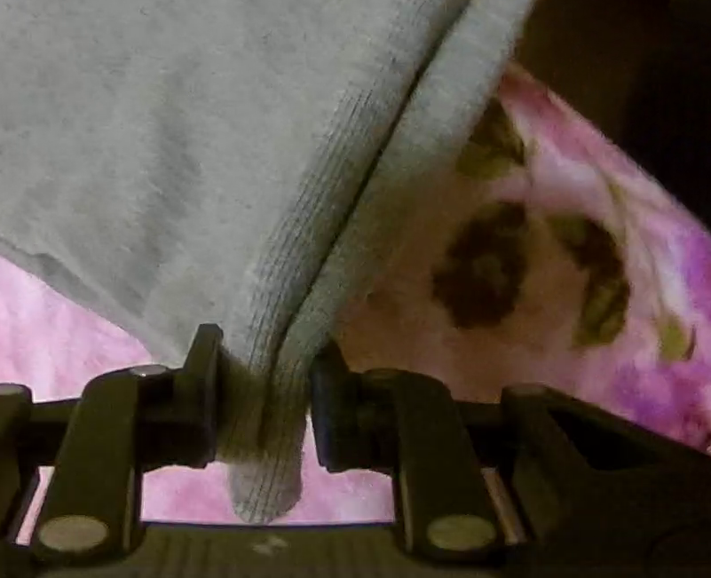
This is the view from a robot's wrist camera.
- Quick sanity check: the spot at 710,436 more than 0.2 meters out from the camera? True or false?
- true
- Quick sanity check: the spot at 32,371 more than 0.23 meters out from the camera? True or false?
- true
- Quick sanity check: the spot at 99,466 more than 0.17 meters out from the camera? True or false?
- false
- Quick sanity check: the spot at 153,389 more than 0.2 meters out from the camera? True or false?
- false
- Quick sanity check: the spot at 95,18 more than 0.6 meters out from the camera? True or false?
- false
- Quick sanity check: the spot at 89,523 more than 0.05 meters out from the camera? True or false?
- true
